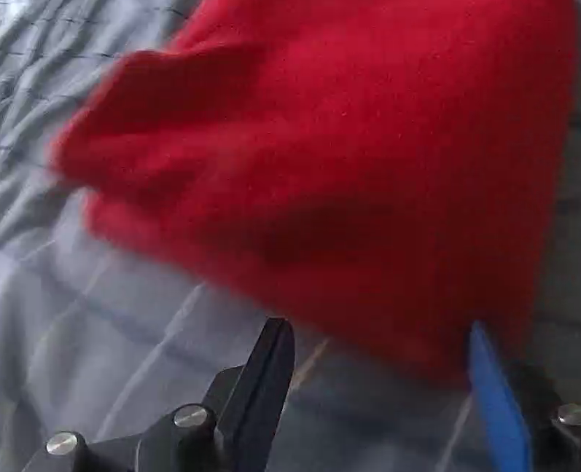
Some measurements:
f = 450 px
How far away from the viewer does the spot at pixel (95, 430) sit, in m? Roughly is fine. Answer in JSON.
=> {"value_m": 0.13}
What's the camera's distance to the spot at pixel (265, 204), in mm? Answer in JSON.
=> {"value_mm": 120}
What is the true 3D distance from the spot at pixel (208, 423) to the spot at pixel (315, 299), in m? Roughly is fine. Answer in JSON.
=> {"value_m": 0.05}
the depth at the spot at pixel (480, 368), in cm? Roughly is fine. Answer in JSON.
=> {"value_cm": 10}
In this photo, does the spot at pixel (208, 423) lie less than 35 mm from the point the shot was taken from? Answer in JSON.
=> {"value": false}
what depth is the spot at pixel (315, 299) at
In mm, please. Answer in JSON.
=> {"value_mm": 117}
